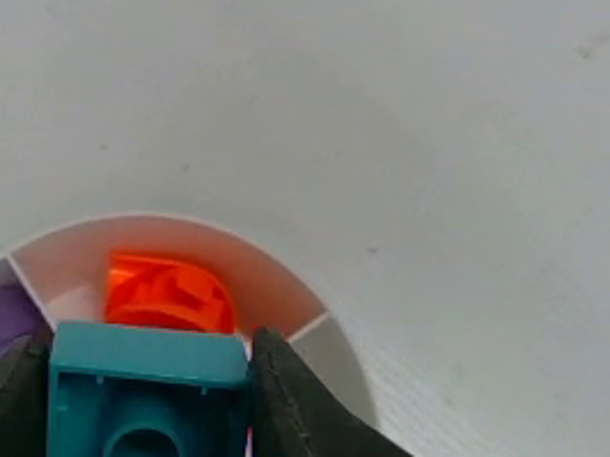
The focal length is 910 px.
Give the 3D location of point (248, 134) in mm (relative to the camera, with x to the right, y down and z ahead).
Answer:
(-25, -41, 401)

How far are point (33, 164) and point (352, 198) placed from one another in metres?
0.139

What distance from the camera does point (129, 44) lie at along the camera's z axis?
16.04 inches

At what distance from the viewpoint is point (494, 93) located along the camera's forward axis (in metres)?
0.423

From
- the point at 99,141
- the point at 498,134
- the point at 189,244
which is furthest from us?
the point at 498,134

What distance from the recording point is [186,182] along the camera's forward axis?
391 millimetres

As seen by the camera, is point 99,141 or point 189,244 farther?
point 99,141

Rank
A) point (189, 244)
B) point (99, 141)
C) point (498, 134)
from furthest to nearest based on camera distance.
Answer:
1. point (498, 134)
2. point (99, 141)
3. point (189, 244)

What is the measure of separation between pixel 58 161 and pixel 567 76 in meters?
0.233

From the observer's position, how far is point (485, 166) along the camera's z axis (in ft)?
1.348

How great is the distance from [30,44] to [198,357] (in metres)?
0.302

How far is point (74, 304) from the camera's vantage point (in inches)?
12.29

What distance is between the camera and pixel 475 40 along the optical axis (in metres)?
0.430

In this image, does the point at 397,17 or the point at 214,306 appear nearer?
the point at 214,306

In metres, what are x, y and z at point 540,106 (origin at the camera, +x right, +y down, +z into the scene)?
(0.104, -0.054, 0.423)

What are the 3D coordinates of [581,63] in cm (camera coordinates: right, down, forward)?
(12.5, -7.5, 43.3)

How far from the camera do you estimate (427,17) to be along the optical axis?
431mm

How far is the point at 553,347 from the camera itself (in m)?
0.389

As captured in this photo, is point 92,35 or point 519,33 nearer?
point 92,35

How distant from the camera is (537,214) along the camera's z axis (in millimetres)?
407

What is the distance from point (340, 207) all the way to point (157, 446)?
264mm

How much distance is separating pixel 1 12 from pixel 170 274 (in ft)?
0.575

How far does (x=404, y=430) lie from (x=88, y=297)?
140 mm
